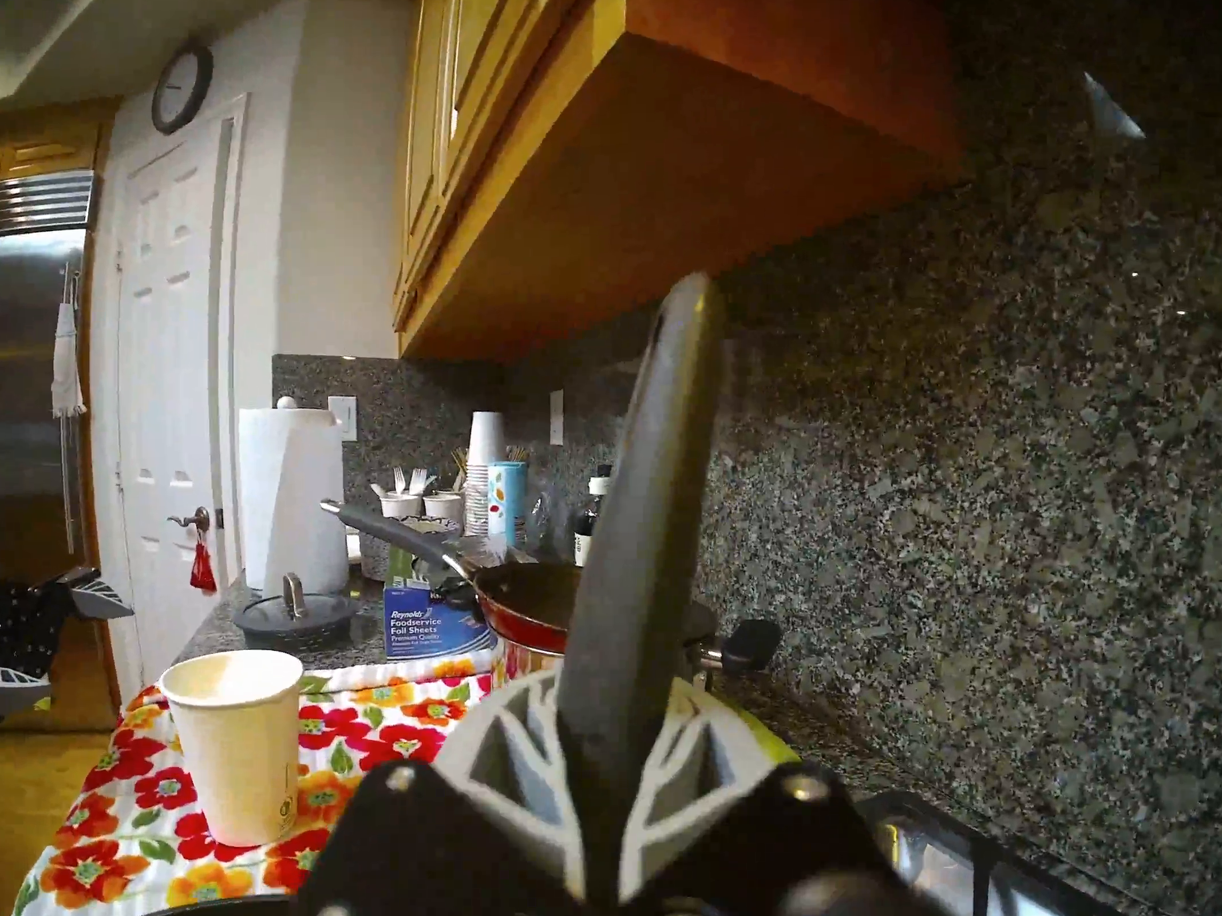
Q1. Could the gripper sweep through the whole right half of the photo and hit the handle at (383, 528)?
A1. No

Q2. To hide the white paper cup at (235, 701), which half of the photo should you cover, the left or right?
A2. Left

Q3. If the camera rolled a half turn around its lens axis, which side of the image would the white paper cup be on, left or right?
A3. Right

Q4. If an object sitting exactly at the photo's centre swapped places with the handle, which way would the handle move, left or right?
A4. Right

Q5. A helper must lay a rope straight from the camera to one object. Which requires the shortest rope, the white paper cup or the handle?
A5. The white paper cup

